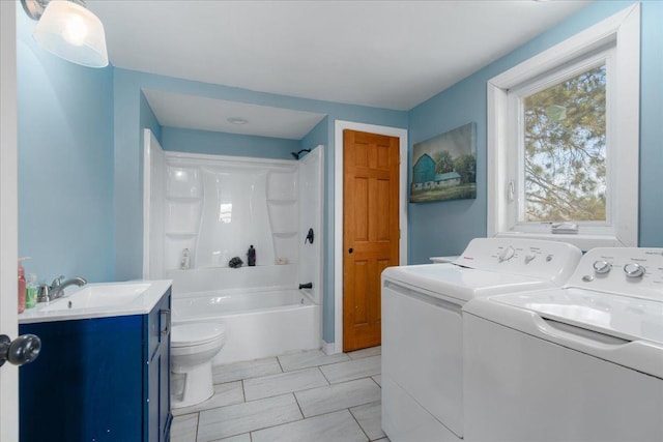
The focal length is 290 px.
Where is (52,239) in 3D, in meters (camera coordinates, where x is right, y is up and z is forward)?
(-1.33, -0.09, 1.40)

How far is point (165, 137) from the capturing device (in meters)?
3.20

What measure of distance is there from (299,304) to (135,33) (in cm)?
259

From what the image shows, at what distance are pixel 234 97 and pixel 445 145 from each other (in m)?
1.82

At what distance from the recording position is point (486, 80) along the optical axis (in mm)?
2137

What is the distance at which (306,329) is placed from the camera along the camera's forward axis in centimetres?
282

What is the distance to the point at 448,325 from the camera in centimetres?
118

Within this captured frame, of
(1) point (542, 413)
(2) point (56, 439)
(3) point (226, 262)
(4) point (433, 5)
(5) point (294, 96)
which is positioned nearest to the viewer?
(1) point (542, 413)

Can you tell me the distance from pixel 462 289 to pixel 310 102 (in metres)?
2.19

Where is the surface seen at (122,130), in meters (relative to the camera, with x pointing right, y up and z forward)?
(-1.51, 0.65, 2.13)

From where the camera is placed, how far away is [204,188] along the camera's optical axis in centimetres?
344

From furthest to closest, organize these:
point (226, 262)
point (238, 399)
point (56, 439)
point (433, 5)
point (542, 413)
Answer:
point (226, 262)
point (238, 399)
point (433, 5)
point (56, 439)
point (542, 413)

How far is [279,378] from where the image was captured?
2.29 metres

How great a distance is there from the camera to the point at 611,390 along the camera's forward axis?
2.25 ft

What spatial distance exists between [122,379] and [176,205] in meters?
2.56

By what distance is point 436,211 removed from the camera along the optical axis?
104 inches

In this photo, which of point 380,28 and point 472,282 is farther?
point 380,28

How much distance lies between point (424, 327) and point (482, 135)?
5.14 ft

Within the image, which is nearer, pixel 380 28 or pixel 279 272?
pixel 380 28

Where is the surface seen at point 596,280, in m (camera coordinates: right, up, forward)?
(1.06, -0.24, 1.18)

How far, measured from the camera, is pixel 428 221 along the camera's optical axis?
2.75 m

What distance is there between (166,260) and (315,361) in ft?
6.59
